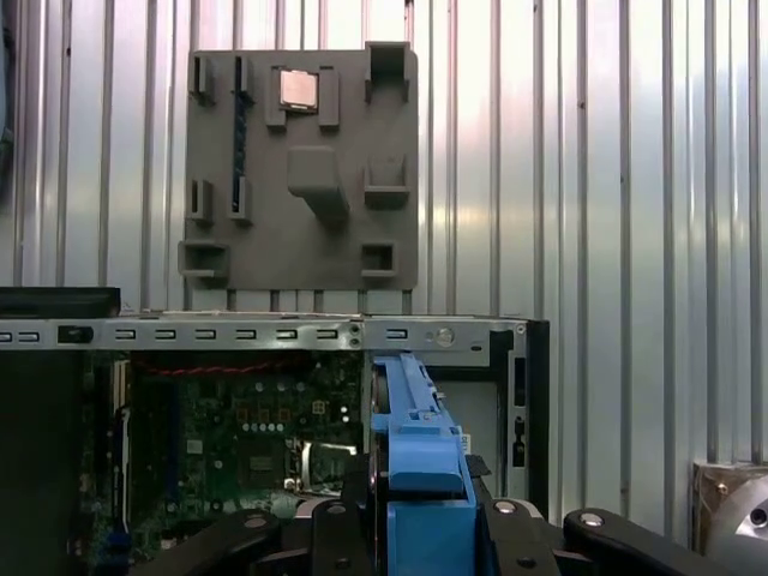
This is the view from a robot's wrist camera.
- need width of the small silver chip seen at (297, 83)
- 3.3 centimeters
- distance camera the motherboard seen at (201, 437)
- 41.0 centimeters
